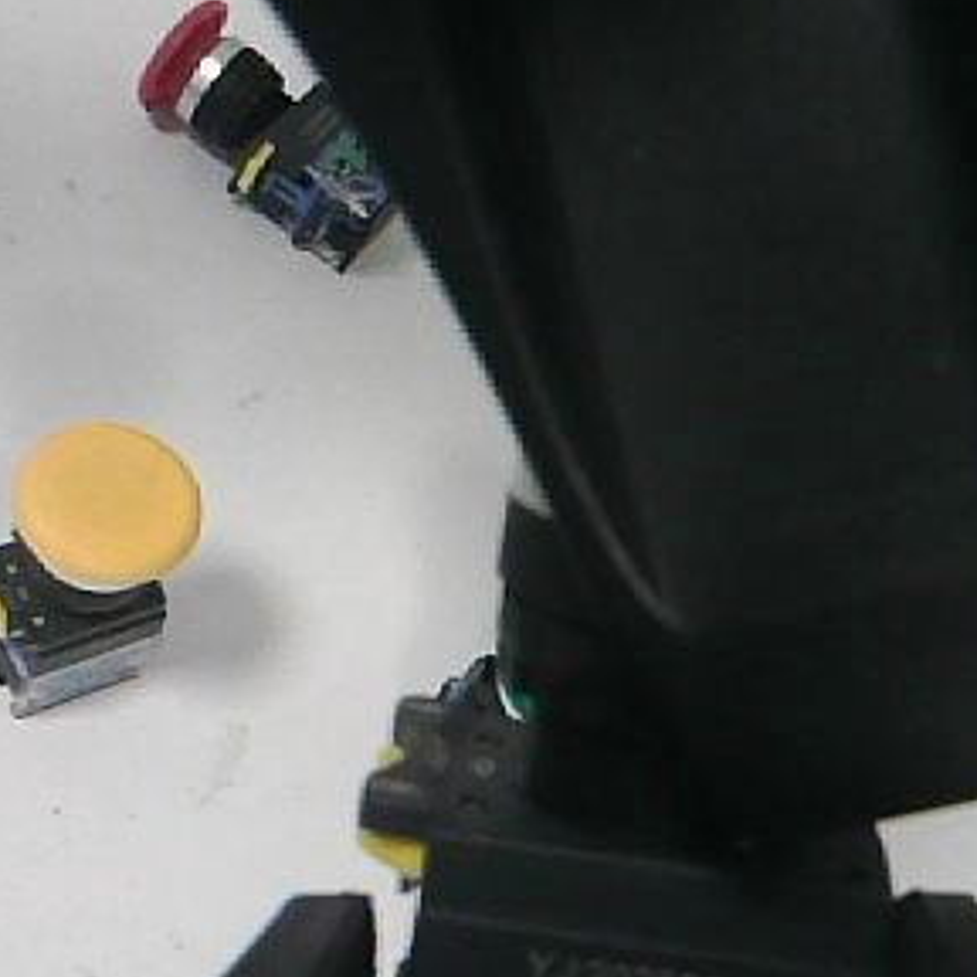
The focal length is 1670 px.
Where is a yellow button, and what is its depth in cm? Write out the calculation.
Position in the image: (110, 507)
Endpoints: (15, 505), (198, 505)
Size in the image = 198 - 15 = 183 px
Actual size: about 3.7 cm
Distance from the camera = focal length * actual size / size in the image = 1670 * 3.7 / 183 = 33.8 cm
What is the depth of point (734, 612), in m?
0.092
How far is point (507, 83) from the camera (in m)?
0.080
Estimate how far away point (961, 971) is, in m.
0.100
